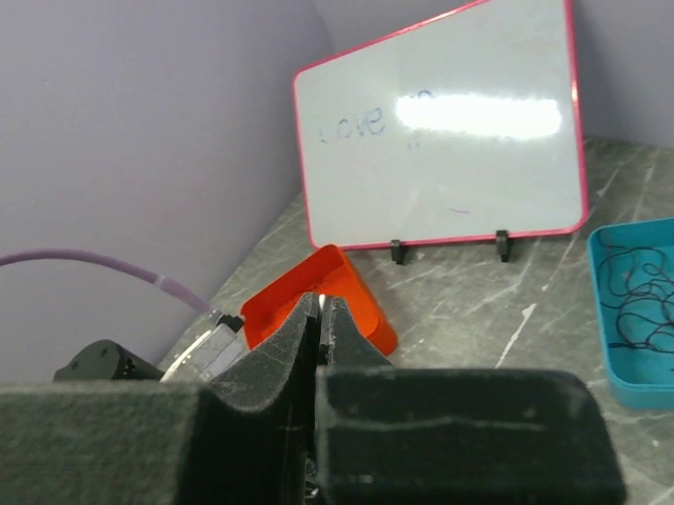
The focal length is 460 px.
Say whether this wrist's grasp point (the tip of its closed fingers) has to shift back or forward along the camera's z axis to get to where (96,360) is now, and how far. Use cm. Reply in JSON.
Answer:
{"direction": "forward", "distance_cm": 18.3}

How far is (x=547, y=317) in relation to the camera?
53.1 cm

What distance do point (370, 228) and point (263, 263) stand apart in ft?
0.769

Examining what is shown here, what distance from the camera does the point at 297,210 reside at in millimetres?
869

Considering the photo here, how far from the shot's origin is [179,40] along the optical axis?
0.692m

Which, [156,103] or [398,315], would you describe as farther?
[156,103]

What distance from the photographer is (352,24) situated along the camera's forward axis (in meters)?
0.801

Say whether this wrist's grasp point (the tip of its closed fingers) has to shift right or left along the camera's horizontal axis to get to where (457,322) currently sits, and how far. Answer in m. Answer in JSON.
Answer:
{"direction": "right", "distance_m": 0.158}

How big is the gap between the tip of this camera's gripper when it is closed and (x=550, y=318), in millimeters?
461

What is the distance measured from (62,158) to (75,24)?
6.95 inches

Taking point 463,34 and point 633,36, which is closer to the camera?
point 633,36

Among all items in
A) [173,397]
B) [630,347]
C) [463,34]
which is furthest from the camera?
[463,34]

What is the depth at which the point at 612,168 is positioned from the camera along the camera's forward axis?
0.602 m

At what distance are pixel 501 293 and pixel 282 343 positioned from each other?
523 mm

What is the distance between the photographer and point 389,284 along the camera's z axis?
668 millimetres

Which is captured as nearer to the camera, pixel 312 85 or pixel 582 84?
pixel 582 84

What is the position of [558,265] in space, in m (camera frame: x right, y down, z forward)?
(0.274, 0.016, 0.560)

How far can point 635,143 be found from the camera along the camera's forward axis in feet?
1.986

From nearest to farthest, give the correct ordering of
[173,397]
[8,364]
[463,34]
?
[173,397] < [463,34] < [8,364]

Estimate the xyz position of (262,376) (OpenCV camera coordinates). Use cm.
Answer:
(-1.4, 2.3, 8.5)

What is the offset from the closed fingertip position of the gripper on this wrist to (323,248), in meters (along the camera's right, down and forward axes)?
(-0.016, -0.024, 0.543)

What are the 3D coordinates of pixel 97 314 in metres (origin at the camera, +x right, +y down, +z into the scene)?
(-0.380, 0.098, 0.726)

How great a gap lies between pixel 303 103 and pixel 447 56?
248 mm

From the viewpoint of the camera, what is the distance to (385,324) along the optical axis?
1.915 ft

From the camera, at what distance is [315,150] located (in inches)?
29.09

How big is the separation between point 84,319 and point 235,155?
1.189 ft

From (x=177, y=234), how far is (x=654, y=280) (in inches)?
26.96
